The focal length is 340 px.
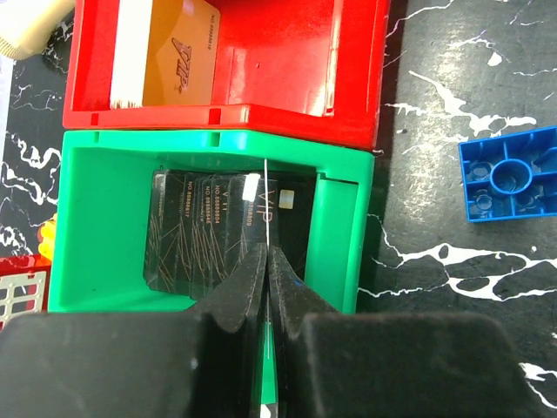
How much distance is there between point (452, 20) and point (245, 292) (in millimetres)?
176

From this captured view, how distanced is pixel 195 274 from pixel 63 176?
10.5 centimetres

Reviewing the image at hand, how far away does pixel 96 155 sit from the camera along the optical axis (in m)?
0.218

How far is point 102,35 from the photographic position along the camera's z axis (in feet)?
0.710

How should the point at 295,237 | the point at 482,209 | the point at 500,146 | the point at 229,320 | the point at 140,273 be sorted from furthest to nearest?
the point at 140,273 > the point at 295,237 > the point at 482,209 > the point at 500,146 > the point at 229,320

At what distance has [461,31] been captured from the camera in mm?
171

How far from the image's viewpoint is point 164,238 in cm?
25.1

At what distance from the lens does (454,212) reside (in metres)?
0.172

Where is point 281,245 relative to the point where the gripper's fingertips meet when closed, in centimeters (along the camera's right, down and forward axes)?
(0.8, 0.2, 5.9)

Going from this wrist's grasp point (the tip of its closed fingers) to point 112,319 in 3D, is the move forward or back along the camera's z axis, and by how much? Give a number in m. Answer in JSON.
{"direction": "back", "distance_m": 0.116}

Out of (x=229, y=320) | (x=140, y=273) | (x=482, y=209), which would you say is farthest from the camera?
(x=140, y=273)

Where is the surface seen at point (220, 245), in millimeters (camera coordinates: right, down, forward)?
(-34, 22, 225)

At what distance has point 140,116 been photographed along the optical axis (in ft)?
0.572

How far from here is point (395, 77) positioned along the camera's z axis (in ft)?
0.616

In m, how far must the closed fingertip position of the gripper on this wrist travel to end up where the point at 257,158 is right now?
0.042

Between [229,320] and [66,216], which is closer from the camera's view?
[229,320]

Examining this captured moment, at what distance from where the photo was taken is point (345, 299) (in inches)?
6.51

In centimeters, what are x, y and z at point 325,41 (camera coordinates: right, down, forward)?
(3.3, -10.4, 20.7)

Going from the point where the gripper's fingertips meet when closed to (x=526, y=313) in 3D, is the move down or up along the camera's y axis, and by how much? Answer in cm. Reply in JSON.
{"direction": "down", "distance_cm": 2.9}

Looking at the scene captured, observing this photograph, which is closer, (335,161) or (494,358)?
(494,358)

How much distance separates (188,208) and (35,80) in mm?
296

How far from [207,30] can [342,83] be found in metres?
0.132

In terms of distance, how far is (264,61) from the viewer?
0.228m

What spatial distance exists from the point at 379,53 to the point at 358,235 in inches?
3.46

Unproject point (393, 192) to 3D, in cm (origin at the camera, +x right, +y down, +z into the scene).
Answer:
(6.7, -1.1, 18.7)

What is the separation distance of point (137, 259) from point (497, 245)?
0.232m
